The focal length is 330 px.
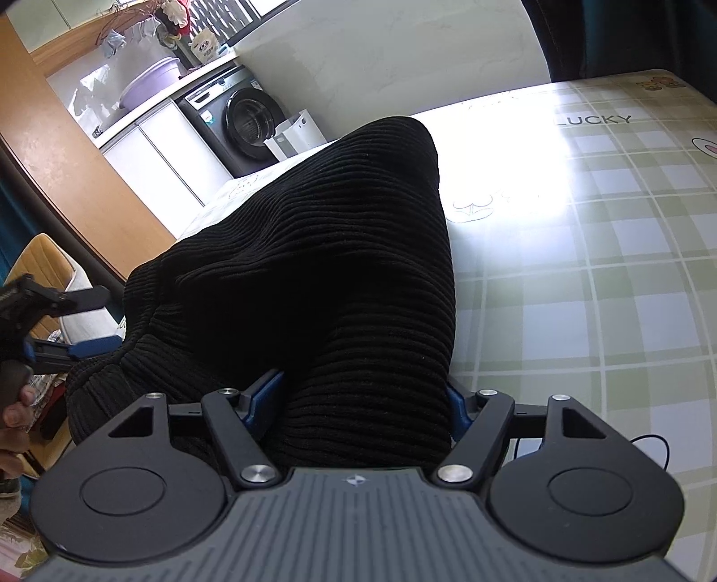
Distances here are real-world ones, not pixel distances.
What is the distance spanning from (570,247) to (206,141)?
195.5 centimetres

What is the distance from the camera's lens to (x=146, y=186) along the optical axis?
4.147ft

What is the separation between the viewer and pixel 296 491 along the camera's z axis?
0.053m

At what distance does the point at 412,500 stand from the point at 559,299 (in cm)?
15.6

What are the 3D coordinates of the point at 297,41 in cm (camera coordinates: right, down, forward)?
(-40.2, -159.0, 156.8)

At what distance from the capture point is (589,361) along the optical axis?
0.138 m

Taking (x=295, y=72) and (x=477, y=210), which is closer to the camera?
(x=477, y=210)

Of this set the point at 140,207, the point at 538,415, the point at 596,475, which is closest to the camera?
the point at 596,475

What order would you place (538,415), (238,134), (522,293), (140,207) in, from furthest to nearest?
(238,134), (140,207), (522,293), (538,415)

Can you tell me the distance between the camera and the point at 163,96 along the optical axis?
129.2 centimetres

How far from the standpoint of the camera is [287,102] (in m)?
1.962

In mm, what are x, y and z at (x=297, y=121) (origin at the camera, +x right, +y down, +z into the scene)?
(-390, -1068, 1763)

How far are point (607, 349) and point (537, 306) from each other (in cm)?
4.8

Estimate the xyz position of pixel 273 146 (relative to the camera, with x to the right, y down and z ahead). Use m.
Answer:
(-0.534, -0.919, 1.794)

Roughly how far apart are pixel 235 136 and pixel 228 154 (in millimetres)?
144

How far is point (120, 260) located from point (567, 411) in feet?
4.820

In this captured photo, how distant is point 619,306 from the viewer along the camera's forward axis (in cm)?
14.3

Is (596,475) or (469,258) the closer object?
(596,475)

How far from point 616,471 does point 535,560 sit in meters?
0.030

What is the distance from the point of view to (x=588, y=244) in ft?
0.574

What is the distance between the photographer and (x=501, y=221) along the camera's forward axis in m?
0.221

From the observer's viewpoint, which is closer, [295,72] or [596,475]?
[596,475]

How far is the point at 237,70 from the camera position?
172.0 cm
